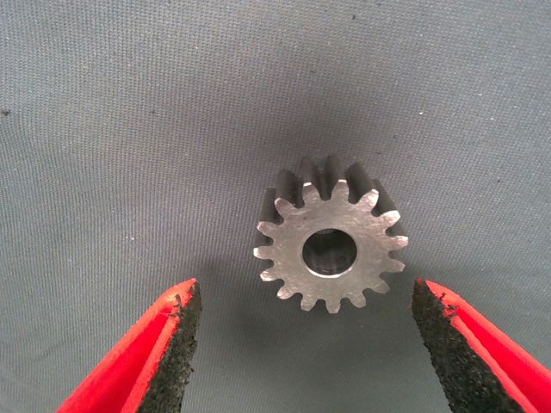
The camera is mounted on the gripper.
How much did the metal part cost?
Can't tell from the photo.
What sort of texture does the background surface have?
It has a fine, woven-looking texture, like cloth.
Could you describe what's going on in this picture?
A metal gear with a round hole through its middle stands on a grey fabric-like surface, seen from above. Two red gripper fingers with dark, rough-looking pads reach in from the bottom corners. Nothing is being held between them.
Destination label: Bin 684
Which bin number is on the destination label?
The destination label says bin 684.
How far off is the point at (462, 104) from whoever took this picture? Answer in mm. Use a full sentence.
The range from the camera to the point at (462, 104) is 97 millimetres.
